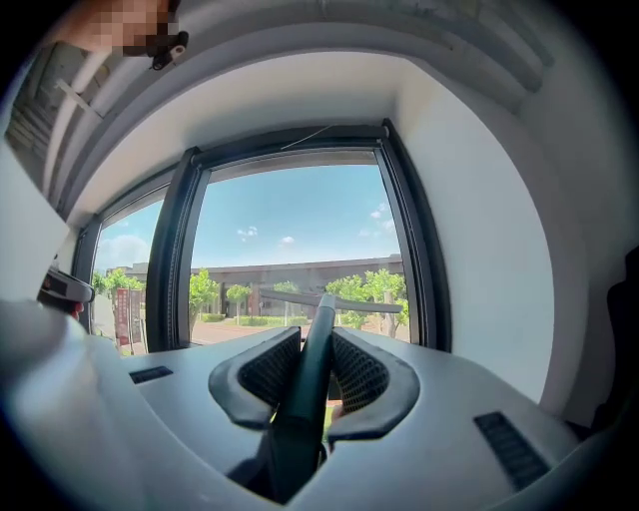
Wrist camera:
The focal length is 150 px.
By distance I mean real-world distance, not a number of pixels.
how far is it the spot at x=404, y=277 to the spot at x=284, y=132
Roughly is fine. Write numbers in words. Sixty-eight centimetres.
Tell me how far it is between the spot at x=201, y=137 and the spot at x=268, y=237. Roughly is fine. Write numbers in words. Sixty centimetres.
closer one? the spot at x=441, y=305 / the spot at x=387, y=174 The spot at x=441, y=305.
From the camera, how far is the spot at x=284, y=132? Roughly is fine. Write numbers in words. Forty-eight centimetres.
